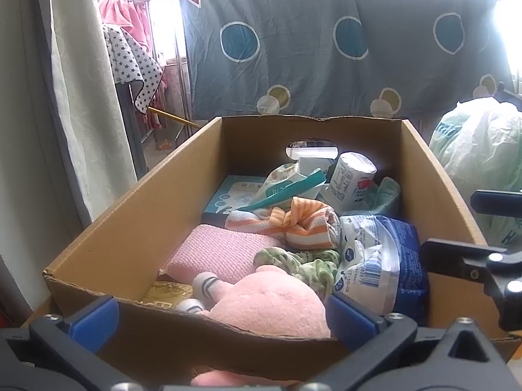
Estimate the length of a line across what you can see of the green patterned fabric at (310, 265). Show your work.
Actual size ≈ 6.5 cm
Edges: (272, 247), (335, 278)
Apparent size = √((335 − 272)² + (278 − 247)²) = 70 px
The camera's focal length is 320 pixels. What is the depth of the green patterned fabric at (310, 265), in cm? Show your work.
Depth = focal length × actual size ÷ apparent size = 320 × 6.5 ÷ 70 = 29.7 cm
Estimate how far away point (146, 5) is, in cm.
160.8
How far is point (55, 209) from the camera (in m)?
0.581
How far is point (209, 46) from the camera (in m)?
1.519
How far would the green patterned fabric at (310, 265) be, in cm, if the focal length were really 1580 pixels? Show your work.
Depth = focal length × actual size ÷ apparent size = 1580 × 6.5 ÷ 70 = 146.7 cm
